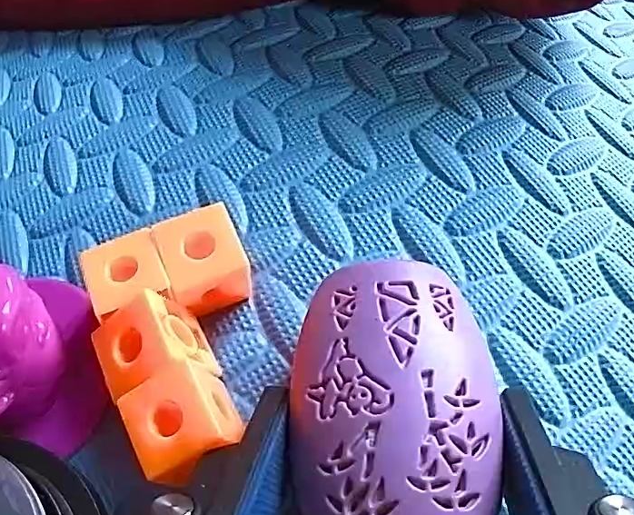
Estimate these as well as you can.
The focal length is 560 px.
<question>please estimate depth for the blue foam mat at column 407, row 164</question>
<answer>I'd say 176 millimetres.</answer>
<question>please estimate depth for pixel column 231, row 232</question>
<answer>I'd say 136 millimetres.</answer>
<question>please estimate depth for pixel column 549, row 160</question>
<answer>I'd say 177 millimetres.</answer>
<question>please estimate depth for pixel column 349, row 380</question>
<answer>I'd say 102 millimetres.</answer>
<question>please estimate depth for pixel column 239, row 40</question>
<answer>I'd say 220 millimetres.</answer>
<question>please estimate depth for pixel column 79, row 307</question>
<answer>I'd say 144 millimetres.</answer>
